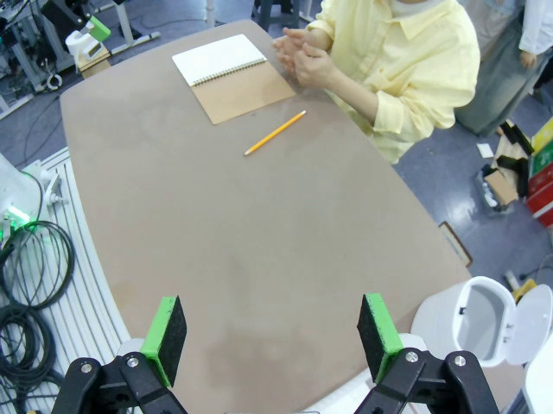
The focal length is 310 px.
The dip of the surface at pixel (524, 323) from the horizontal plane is 79°.
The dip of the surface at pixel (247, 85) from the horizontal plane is 1°.
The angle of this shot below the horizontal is 64°.
